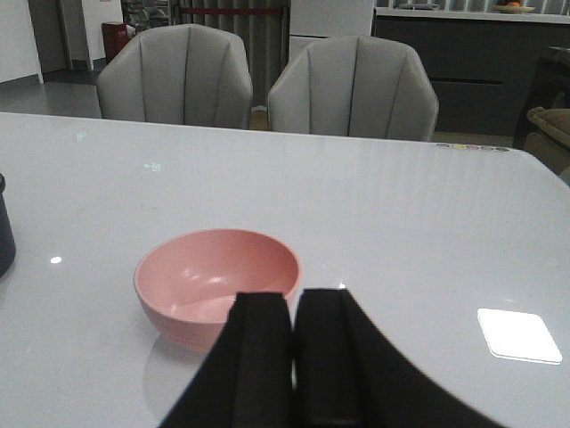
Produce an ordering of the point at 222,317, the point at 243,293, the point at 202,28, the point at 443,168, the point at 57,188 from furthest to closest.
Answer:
the point at 202,28 → the point at 443,168 → the point at 57,188 → the point at 222,317 → the point at 243,293

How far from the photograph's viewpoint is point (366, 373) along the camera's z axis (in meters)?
0.078

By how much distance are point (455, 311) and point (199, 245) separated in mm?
247

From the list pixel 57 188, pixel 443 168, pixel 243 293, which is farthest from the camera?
pixel 443 168

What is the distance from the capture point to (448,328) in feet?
1.284

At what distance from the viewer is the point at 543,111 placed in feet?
5.056

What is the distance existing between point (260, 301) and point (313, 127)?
1250 mm

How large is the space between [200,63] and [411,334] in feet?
3.917

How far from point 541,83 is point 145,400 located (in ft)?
6.965

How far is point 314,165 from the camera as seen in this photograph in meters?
0.751

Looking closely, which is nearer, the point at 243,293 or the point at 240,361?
the point at 240,361

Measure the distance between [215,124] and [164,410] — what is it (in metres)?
1.148

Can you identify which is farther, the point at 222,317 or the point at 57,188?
the point at 57,188

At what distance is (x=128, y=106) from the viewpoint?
1367mm

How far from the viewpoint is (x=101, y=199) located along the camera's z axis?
1.986 ft

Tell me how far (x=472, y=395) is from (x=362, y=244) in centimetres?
21.6

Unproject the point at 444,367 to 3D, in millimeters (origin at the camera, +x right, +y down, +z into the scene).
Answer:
(128, 130, 350)

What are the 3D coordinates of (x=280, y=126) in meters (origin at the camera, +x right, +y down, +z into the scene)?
(-0.004, -0.223, 1.262)

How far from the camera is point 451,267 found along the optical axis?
480mm

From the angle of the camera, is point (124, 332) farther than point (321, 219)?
No

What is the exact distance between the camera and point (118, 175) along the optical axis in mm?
684

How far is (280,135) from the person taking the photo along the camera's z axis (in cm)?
89.9

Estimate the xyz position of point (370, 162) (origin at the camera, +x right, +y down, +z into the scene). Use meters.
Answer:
(0.154, -0.072, 0.773)
